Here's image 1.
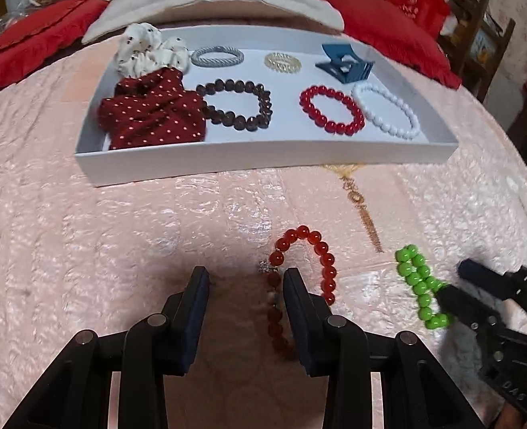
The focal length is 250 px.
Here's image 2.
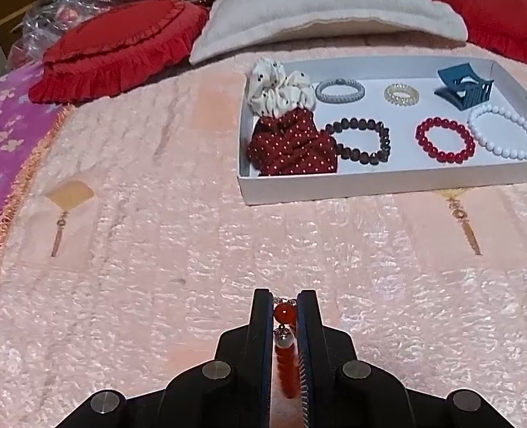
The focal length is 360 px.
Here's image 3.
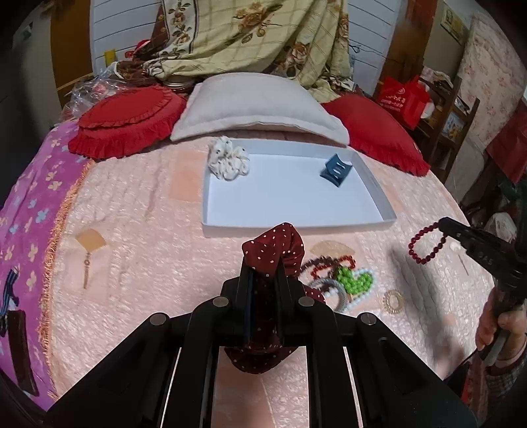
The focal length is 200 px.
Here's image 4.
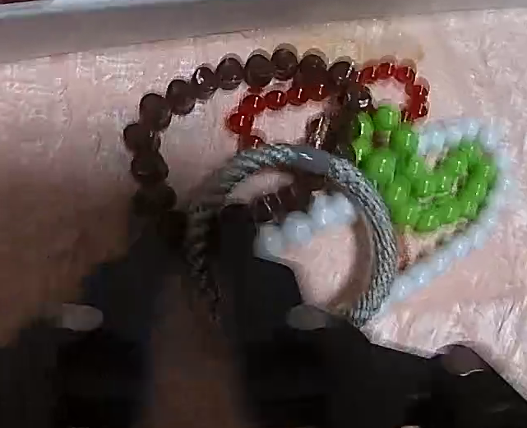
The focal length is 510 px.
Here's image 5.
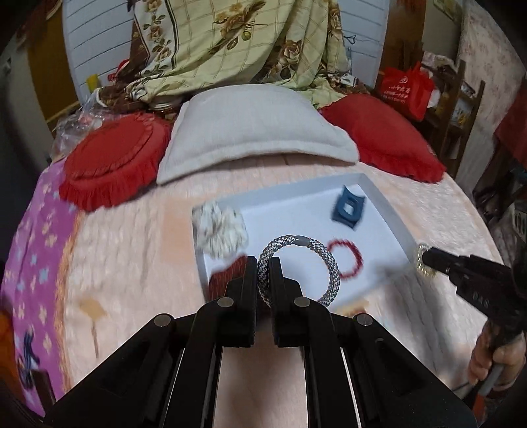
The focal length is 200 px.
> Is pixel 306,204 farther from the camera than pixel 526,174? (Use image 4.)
no
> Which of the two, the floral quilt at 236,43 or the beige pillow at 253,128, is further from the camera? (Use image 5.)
the floral quilt
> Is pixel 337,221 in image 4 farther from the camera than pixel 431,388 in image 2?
no
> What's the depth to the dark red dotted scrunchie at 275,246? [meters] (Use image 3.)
0.123 metres
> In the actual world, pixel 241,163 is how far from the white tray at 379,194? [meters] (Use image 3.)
0.283 metres
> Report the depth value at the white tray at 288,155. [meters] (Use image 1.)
0.159 metres
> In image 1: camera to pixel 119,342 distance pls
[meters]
0.067 metres
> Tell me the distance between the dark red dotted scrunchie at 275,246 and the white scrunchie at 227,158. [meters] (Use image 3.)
0.263 metres
